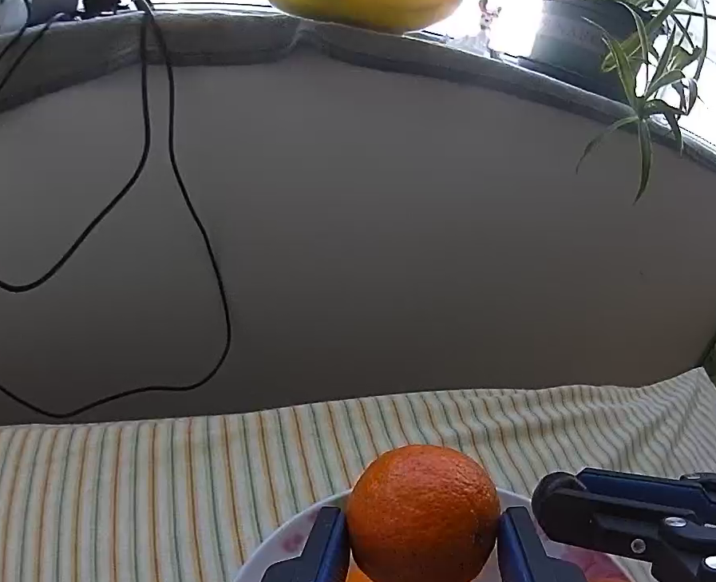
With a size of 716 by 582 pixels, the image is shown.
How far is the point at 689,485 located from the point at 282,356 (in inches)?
15.43

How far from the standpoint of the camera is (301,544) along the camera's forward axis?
16.3 centimetres

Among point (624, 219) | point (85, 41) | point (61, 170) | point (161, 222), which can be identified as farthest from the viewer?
point (624, 219)

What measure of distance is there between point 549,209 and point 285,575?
0.445 m

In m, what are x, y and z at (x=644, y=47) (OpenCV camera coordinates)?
(0.211, -0.207, 0.305)

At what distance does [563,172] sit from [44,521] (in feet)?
1.573

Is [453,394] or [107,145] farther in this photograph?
[107,145]

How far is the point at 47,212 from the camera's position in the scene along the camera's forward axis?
329mm

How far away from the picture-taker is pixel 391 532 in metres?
0.089

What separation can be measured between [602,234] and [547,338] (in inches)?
5.66

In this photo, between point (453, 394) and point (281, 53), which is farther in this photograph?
point (281, 53)

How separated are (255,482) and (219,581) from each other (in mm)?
54

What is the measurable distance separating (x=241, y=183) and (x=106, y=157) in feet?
0.360

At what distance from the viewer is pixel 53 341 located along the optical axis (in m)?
0.386

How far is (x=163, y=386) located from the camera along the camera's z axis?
44.8cm

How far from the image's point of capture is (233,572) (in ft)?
0.568

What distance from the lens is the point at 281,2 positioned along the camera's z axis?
360 mm

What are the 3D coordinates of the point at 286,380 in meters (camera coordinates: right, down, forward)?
(-0.073, 0.089, 0.490)

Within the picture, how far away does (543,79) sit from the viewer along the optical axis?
1.252 feet

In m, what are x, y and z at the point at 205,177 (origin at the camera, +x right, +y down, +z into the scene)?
(-0.118, -0.091, 0.362)

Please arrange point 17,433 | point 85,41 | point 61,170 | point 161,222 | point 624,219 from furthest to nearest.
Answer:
1. point 624,219
2. point 161,222
3. point 61,170
4. point 85,41
5. point 17,433

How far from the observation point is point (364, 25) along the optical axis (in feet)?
1.152

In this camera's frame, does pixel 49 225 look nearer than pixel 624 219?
Yes
